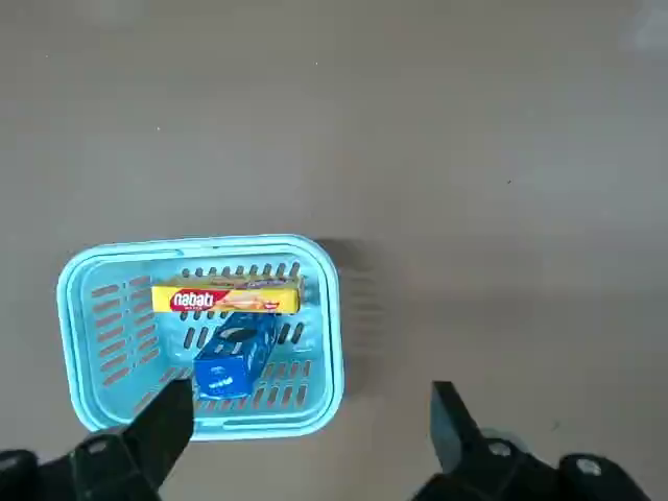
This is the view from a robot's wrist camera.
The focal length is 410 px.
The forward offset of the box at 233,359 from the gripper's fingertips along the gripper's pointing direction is 29 cm.
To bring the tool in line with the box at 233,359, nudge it left.
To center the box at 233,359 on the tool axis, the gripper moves 11 cm to the left and 11 cm down.
